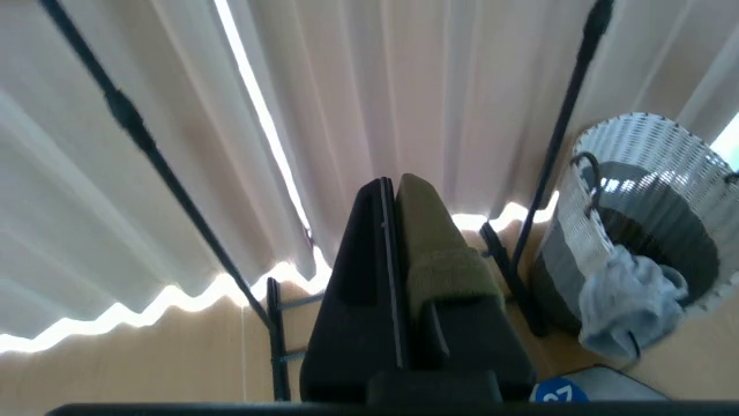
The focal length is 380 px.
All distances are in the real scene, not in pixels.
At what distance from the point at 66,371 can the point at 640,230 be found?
176.0 cm

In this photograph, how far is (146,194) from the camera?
0.908m

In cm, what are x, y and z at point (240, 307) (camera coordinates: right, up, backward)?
(-40.0, -33.3, -123.6)

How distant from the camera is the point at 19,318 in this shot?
1169mm

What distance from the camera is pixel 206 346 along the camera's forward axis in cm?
116.9

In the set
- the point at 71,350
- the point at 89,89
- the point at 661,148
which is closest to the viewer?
the point at 89,89

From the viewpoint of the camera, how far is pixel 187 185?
87.2 centimetres

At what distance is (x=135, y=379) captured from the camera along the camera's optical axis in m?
1.131

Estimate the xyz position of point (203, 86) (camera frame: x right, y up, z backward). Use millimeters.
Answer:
(-312, 232, -743)

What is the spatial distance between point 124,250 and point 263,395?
0.568 m

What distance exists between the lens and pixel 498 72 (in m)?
0.874

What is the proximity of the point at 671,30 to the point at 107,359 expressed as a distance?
5.816 feet

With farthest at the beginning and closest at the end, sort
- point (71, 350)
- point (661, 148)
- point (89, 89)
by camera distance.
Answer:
point (71, 350)
point (661, 148)
point (89, 89)

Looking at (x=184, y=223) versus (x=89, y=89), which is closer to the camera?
(x=89, y=89)

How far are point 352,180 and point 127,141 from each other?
0.521 meters

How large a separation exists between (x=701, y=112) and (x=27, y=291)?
6.685ft

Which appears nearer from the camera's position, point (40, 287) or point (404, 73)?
point (404, 73)

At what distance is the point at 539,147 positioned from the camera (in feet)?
3.589

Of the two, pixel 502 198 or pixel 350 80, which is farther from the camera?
pixel 502 198

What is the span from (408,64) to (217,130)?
1.436 ft

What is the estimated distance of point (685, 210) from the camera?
928 mm

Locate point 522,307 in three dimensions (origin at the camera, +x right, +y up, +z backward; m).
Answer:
(0.464, -0.301, -1.112)

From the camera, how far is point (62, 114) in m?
0.695
